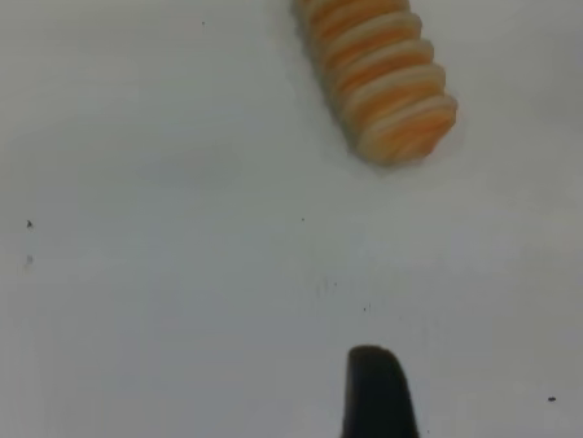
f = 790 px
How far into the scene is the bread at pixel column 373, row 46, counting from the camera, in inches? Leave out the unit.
18.0
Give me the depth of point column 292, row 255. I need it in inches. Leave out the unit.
17.7
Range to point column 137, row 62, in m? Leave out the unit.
0.484
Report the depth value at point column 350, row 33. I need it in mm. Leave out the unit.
459
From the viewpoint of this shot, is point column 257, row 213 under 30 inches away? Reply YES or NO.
YES
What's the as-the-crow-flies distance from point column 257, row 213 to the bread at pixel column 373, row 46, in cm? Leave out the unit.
11.6
